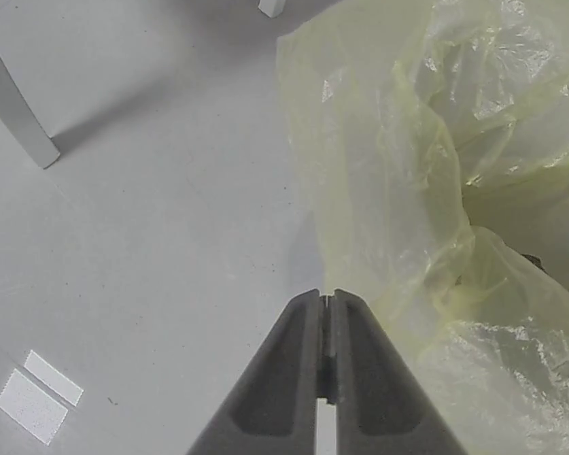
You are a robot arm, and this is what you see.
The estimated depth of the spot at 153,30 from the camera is 37.4cm.
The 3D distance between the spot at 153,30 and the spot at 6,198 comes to 25.3cm.
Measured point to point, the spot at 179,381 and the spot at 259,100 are 29.3cm apart.
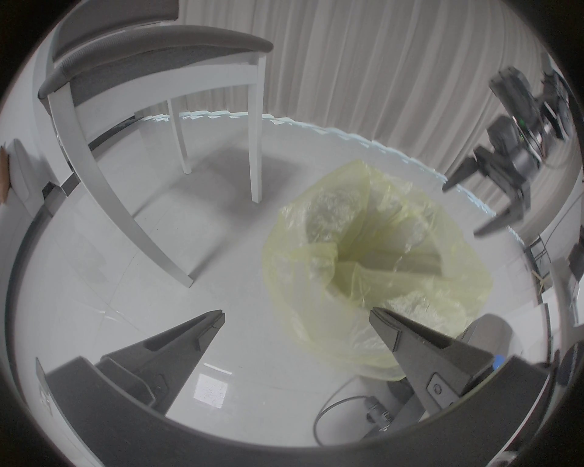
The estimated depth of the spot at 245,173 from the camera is 62.3cm.
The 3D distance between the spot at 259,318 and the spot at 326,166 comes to 72.9cm.
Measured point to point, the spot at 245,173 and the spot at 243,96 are 101.1cm apart.
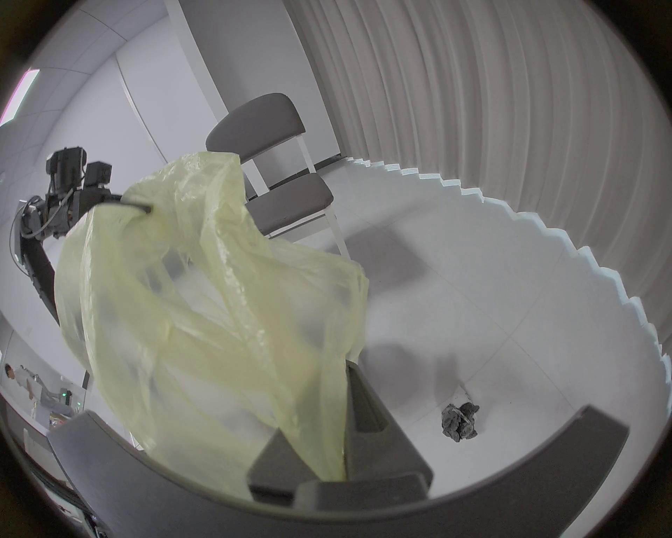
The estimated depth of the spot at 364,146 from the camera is 172.8cm.
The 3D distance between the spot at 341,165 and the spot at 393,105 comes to 114.4cm.
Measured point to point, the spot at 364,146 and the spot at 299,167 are 91.6cm apart.
